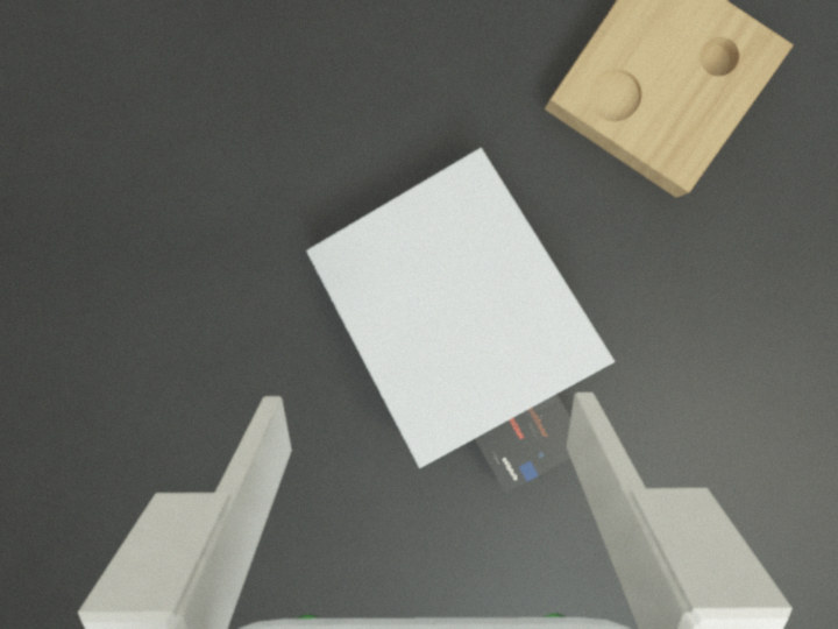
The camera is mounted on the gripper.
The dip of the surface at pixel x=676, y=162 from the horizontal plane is 0 degrees.
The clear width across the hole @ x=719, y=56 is 1.9 centimetres.
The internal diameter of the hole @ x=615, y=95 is 2.6 centimetres.
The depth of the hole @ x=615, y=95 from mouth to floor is 0.3 centimetres.
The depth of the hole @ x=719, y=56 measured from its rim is 0.7 centimetres.
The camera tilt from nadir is 4 degrees.
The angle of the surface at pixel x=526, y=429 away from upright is 90 degrees.
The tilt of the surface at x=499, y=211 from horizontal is 11 degrees.
